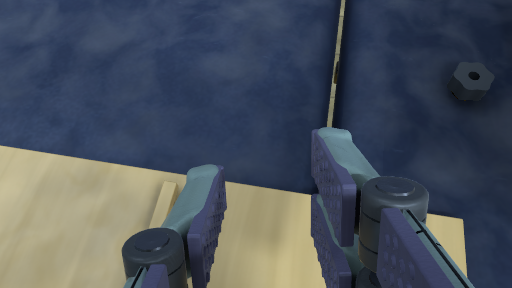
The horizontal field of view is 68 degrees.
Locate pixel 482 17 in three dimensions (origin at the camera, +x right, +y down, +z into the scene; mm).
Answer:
(214, -120, 359)

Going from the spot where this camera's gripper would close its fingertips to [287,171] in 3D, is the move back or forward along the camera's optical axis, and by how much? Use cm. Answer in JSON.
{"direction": "forward", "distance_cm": 16.3}

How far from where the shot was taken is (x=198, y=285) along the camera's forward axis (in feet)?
0.339

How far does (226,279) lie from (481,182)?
0.198 m

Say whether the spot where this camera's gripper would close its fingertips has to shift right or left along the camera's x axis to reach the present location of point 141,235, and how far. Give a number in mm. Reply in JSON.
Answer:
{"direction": "left", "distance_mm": 34}

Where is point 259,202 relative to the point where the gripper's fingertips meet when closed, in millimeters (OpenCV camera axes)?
(-2, 20, 142)

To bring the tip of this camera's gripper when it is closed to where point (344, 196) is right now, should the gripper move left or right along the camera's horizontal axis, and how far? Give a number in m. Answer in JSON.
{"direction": "right", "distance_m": 0.017}

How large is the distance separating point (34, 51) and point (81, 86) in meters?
0.070

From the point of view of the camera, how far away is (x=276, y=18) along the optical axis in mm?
370

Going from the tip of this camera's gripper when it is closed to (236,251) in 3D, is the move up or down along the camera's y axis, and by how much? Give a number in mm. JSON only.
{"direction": "down", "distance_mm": 50}

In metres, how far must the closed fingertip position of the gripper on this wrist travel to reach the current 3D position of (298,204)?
0.144

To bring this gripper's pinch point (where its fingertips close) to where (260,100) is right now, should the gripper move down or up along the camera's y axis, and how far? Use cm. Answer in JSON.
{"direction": "up", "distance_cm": 5.9}

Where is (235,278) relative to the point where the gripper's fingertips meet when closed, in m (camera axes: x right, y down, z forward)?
(-0.018, 0.066, 0.118)

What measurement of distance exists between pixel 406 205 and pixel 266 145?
0.222 meters

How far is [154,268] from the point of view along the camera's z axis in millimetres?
86

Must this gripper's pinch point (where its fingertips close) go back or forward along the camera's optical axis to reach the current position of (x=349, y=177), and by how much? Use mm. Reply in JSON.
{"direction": "back", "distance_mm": 31}

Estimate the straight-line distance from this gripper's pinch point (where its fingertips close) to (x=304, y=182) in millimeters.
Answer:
165

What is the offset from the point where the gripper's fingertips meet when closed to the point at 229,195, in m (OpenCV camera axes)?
(-0.024, 0.015, 0.146)

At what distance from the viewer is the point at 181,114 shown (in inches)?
12.60

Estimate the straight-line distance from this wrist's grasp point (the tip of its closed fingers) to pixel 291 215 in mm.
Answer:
141
